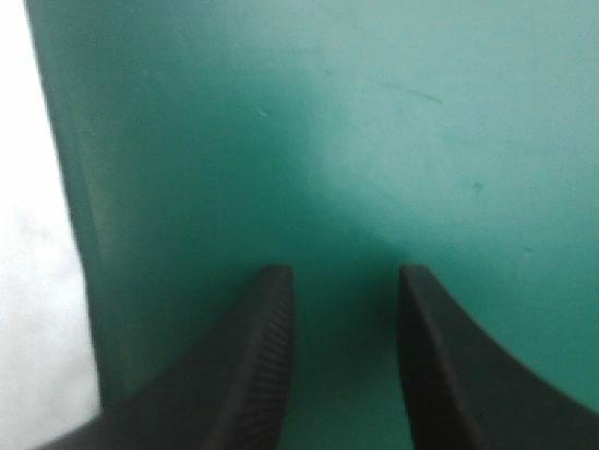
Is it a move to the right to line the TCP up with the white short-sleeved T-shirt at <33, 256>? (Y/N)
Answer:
N.
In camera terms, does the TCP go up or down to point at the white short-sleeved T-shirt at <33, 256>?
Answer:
Up.
